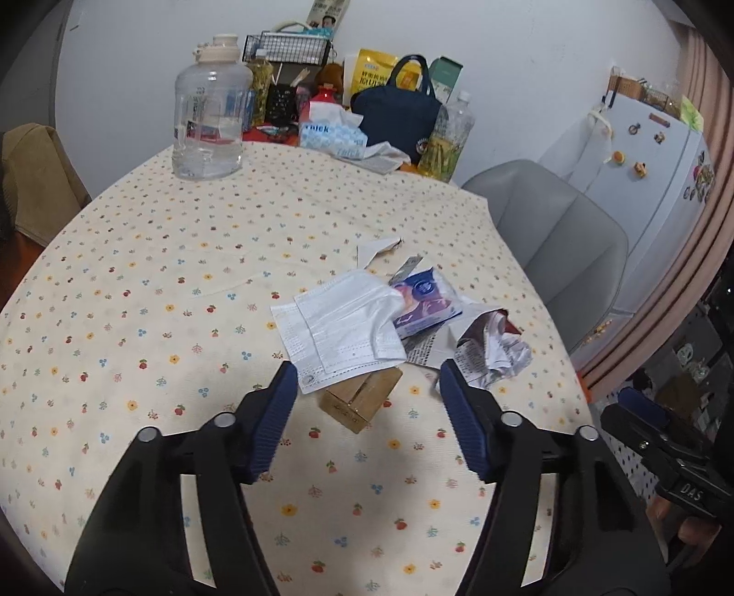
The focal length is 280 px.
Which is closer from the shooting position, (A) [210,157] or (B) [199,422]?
(B) [199,422]

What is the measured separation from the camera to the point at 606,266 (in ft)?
1.456

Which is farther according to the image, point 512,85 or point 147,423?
point 512,85

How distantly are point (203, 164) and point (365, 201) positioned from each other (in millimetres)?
254

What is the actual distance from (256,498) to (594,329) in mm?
624

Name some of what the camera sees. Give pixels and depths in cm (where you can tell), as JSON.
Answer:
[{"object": "clear water jug", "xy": [209, 124]}, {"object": "white fridge", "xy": [642, 184]}, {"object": "small brown box", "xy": [363, 397], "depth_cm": 15.8}, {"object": "crumpled paper ball", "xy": [493, 351], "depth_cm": 18.3}, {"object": "white face mask", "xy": [344, 328], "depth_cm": 19.3}, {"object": "blue wrapper", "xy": [425, 303], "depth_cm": 20.6}]

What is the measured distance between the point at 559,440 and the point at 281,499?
0.140 m

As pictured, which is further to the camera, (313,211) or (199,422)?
(313,211)

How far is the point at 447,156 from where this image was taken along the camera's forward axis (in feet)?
1.869

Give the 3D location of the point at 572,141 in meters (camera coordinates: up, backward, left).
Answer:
(0.665, -0.855, -0.903)

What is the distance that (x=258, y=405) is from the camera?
0.082 metres

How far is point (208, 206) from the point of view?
29.9 centimetres

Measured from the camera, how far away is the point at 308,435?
0.511 feet

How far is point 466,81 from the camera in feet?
2.481

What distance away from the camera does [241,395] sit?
16.0 centimetres

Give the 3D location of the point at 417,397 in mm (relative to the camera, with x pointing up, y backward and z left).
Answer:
(-77, -197, -38)

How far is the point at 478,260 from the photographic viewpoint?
0.377m

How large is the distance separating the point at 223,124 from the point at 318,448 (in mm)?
410
